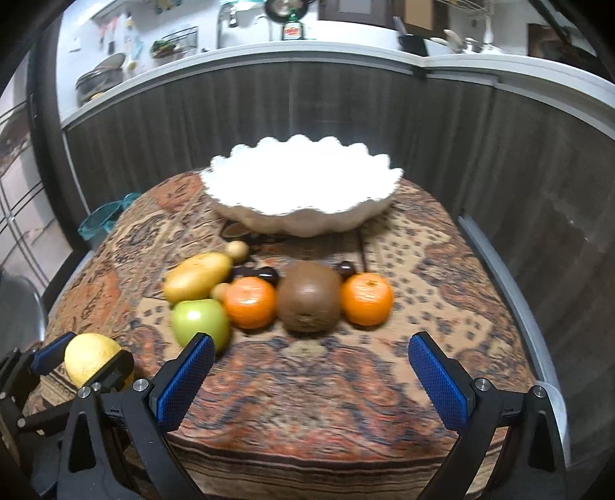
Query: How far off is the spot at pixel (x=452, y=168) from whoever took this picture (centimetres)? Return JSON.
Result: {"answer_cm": 50.0}
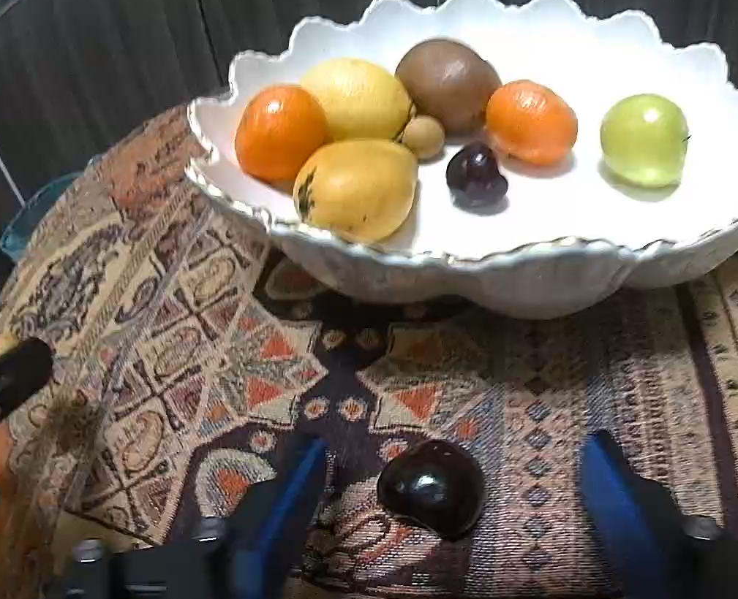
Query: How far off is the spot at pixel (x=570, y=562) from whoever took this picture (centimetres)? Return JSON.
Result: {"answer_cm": 10.3}
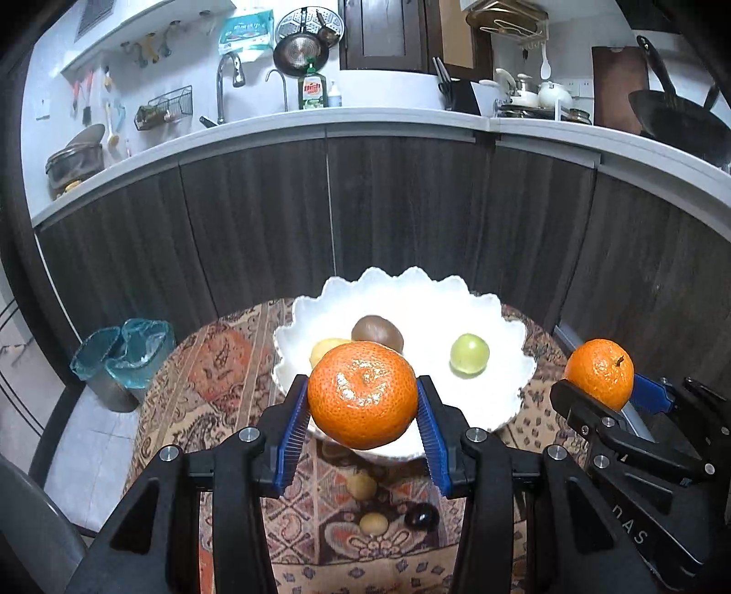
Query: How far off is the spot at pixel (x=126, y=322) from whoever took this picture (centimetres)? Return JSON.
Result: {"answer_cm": 76.3}
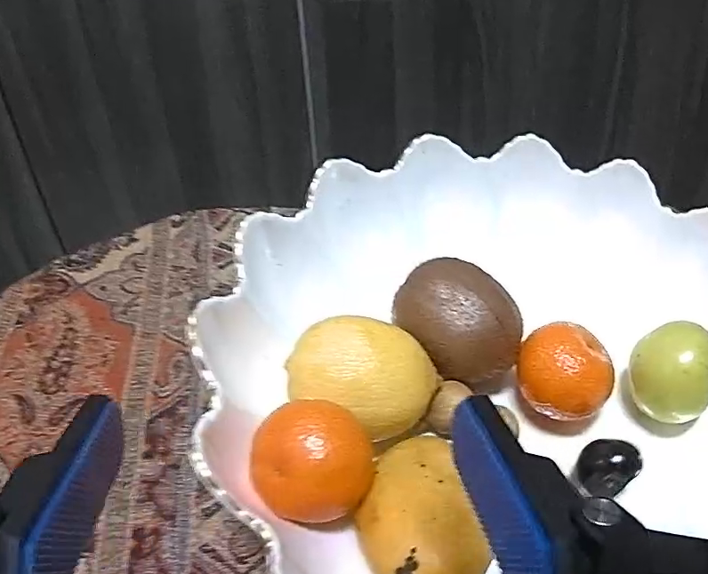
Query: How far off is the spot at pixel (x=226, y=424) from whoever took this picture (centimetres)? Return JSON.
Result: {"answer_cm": 19.7}
